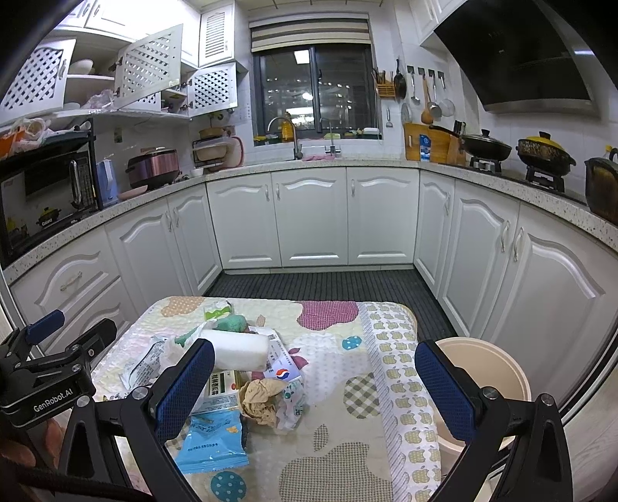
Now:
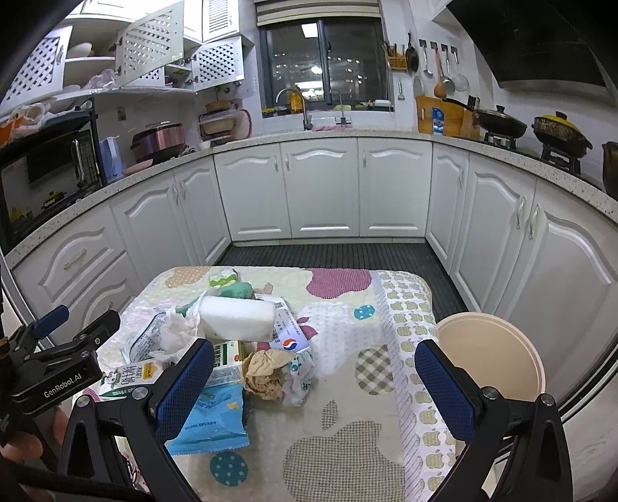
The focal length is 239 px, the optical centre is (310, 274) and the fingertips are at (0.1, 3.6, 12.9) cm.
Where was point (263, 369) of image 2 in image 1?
[259, 397]
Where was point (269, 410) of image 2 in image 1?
[265, 434]
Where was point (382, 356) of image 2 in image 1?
[369, 383]
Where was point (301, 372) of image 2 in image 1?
[293, 400]
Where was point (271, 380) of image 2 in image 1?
[266, 407]
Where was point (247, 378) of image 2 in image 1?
[244, 404]
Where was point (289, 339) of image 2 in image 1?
[282, 369]
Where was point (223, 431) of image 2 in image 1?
[224, 452]
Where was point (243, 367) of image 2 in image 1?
[239, 394]
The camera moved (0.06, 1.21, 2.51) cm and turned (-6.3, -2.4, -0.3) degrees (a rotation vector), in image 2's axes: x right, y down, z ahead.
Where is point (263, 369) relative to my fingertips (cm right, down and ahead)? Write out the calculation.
Match in image 1: (259, 397)
Lens distortion: too large to triangulate
Depth ~ 23.6 cm
Right of the camera ~ -4.9 cm
Down from the camera ~ 10.1 cm
From the fingertips = (right, down, depth) - fingertips = (-4.9, 10.1, 23.6) - (0.1, 3.6, 12.9) = (-5.0, 6.5, 10.7) cm
Would the fingertips close on that exact spot? no
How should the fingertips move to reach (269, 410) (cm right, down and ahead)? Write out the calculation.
Match in image 1: (265, 434)
Lens distortion: too large to triangulate
Depth ~ 23.5 cm
Right of the camera ~ -4.6 cm
Down from the camera ~ 15.3 cm
From the fingertips = (right, down, depth) - fingertips = (-4.6, 15.3, 23.5) - (0.1, 3.6, 12.9) = (-4.7, 11.7, 10.6) cm
Would the fingertips close on that exact spot? no
